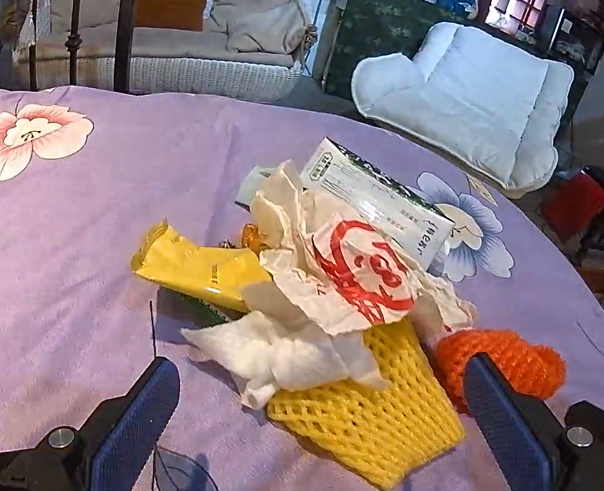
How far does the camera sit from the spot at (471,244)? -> 13.4in or so.
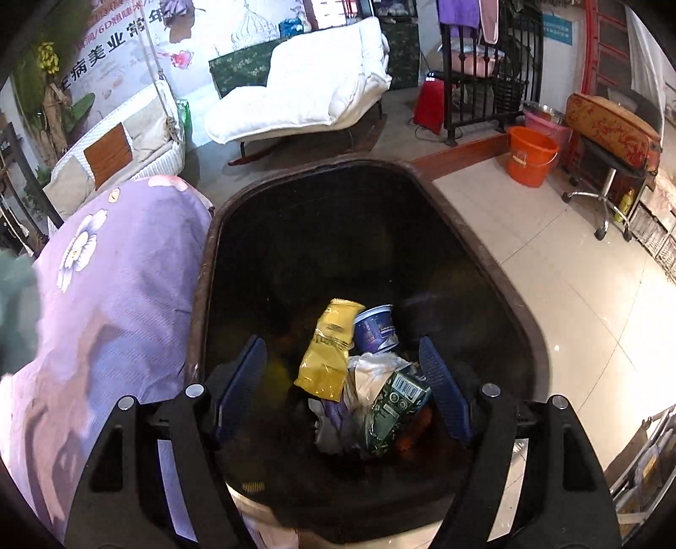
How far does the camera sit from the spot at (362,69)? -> 45.9in or so.
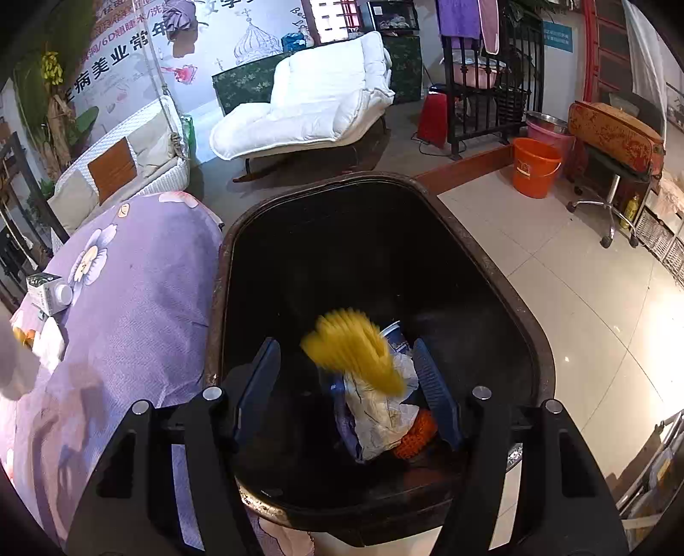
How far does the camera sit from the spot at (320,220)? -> 11.9in or so.
